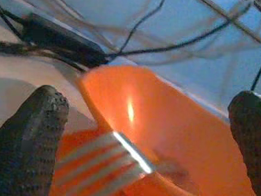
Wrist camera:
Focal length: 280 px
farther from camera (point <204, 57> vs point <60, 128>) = point <204, 57>
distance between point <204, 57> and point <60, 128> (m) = 0.476
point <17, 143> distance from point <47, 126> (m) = 0.014
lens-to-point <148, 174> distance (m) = 0.125
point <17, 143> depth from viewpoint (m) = 0.067
